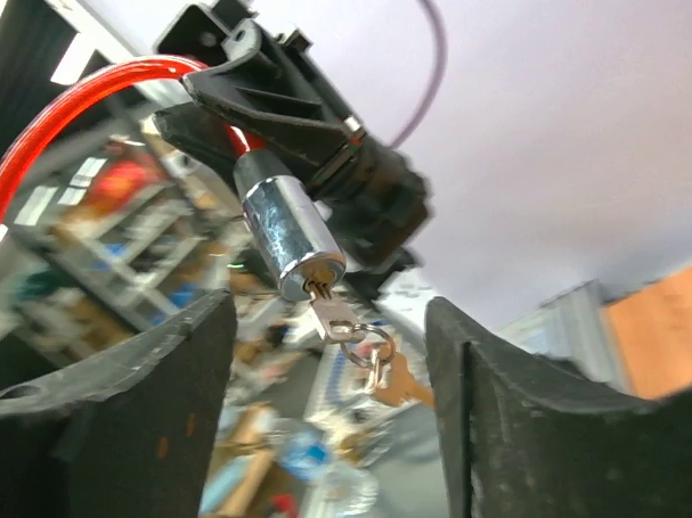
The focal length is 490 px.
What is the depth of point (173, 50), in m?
0.296
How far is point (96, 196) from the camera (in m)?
4.152
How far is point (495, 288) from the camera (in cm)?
80.2
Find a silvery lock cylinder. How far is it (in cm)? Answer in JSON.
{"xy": [294, 241], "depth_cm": 15.7}
